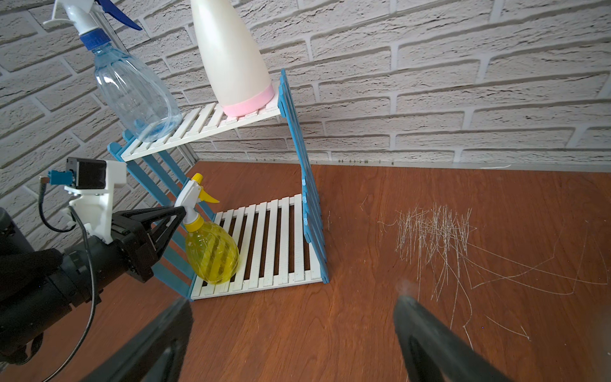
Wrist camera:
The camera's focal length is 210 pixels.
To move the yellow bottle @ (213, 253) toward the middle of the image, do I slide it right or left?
right
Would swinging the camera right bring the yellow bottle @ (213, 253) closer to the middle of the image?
no
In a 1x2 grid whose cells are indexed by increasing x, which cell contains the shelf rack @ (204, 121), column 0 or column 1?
column 0
